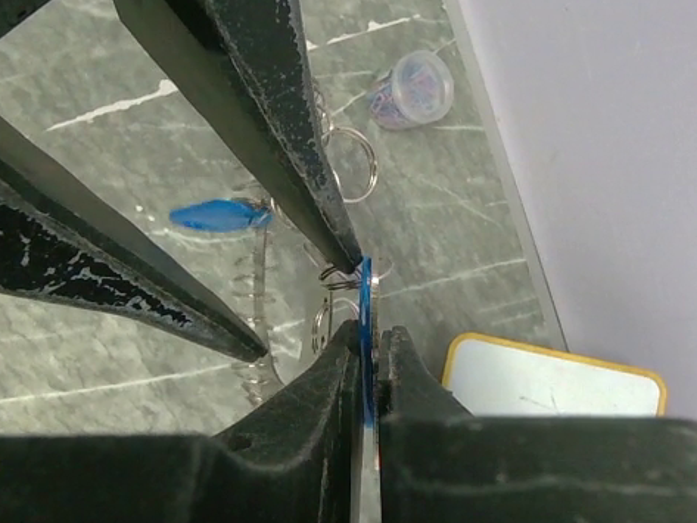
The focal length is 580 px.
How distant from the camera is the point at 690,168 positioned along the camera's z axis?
0.465 m

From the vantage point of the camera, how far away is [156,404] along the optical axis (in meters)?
0.437

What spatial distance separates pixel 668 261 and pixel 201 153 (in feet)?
1.399

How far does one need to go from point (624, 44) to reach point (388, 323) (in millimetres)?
317

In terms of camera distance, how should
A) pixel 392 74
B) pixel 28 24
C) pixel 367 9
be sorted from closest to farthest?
pixel 28 24, pixel 392 74, pixel 367 9

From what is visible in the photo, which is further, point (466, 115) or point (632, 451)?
point (466, 115)

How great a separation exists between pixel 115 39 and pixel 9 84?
7.5 centimetres

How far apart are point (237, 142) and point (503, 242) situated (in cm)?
53.1

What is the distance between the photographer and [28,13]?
0.377 feet

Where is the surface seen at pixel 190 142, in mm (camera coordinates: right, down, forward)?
(-117, -89, 445)

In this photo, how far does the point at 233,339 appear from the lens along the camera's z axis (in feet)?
0.390

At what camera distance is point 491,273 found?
601 millimetres

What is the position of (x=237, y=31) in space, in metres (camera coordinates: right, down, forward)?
(-0.015, -0.032, 0.081)

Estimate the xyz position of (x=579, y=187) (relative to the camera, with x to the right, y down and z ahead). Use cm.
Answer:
(23.5, -7.5, 56.9)

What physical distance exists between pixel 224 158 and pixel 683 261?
1.359 feet

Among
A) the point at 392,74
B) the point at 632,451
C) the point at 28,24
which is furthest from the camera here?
the point at 392,74

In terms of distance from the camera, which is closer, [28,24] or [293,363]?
[28,24]

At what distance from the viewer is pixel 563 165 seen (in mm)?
573

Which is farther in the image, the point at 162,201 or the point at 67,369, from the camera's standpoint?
the point at 162,201

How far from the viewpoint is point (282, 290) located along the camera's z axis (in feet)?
1.589

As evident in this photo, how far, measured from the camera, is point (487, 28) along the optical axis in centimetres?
57.4

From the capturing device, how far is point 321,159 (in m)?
0.107

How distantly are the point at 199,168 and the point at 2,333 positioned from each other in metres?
0.171
